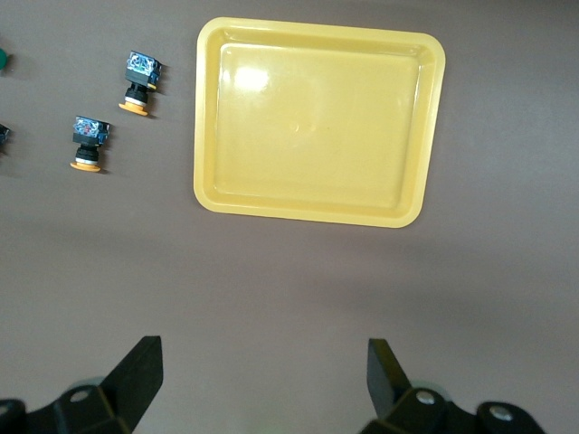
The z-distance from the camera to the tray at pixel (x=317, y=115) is 51.0 centimeters.
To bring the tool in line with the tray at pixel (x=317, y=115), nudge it right.
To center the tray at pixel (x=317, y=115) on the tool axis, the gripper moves 5.1 centimeters right and 16.9 centimeters up.
